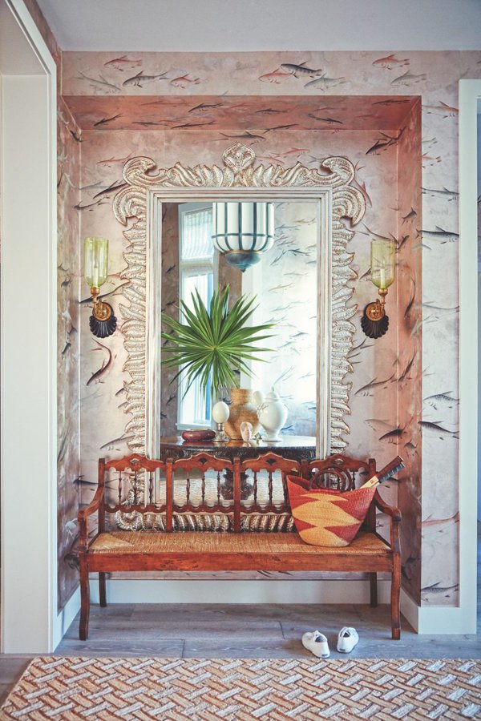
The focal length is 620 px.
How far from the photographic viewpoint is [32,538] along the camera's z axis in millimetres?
2863

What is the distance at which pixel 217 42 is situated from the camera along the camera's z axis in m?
3.05

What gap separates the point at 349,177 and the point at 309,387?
3.90ft

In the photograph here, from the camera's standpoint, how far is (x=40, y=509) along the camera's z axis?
2.86m

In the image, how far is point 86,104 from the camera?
3197 millimetres

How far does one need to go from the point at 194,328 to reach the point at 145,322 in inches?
10.8

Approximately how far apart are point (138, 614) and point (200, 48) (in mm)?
2923

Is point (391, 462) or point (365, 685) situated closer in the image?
point (365, 685)

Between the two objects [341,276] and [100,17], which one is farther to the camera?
[341,276]

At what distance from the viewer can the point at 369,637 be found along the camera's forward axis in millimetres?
3023

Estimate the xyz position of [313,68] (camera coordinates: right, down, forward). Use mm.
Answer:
(365, -1456, 3113)

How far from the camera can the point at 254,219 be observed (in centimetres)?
347

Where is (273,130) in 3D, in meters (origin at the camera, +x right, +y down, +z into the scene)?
(0.18, -1.28, 3.47)

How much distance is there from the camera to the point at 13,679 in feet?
8.54

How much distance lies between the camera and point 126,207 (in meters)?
3.47

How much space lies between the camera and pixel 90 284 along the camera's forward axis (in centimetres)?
338

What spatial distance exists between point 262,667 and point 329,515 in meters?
0.75

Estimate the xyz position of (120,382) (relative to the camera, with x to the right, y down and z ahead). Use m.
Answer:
(-0.67, 0.12, 3.51)

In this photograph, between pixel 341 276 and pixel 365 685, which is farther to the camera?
pixel 341 276

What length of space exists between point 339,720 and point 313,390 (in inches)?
65.8

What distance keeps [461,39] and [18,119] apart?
2.13m
